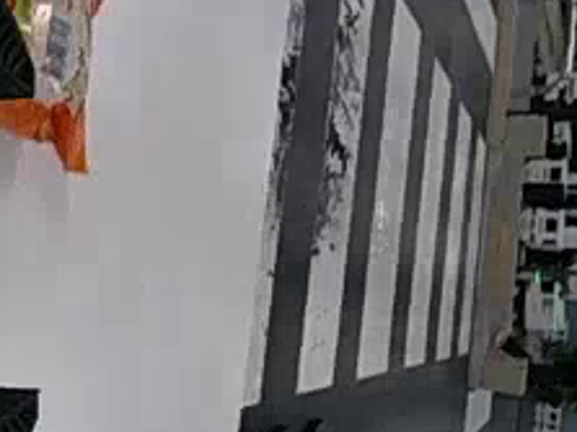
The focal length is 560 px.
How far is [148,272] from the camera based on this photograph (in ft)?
1.534

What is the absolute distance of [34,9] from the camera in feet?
0.956

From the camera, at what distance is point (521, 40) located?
752.9 centimetres

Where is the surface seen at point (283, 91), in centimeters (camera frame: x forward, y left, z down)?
(222.2, 2.5, -48.3)

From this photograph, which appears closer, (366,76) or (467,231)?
(366,76)

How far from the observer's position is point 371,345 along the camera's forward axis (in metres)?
3.285

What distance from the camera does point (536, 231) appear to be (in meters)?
8.804

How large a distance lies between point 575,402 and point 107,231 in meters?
15.584

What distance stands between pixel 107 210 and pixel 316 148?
7.010 ft

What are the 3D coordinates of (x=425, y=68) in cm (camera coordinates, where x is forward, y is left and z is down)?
(402.4, -93.7, -101.8)

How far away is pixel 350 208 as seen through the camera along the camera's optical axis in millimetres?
2911

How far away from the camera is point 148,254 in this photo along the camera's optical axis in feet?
1.533

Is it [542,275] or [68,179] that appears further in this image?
[542,275]

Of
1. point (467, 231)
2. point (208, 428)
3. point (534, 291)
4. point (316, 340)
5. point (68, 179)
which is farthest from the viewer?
point (534, 291)

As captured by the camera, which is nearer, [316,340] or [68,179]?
[68,179]

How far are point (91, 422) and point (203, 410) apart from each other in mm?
146

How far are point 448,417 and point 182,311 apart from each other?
547.0 cm

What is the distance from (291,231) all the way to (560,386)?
1390.4 cm

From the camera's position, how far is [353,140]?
2894 mm

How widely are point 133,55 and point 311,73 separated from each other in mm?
2073

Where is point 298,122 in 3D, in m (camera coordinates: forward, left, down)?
(2.365, -0.037, -0.385)

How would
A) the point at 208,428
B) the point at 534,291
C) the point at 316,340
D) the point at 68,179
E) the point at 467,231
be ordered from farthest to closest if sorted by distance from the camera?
the point at 534,291 > the point at 467,231 > the point at 316,340 > the point at 208,428 > the point at 68,179

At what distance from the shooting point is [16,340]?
1.167 feet
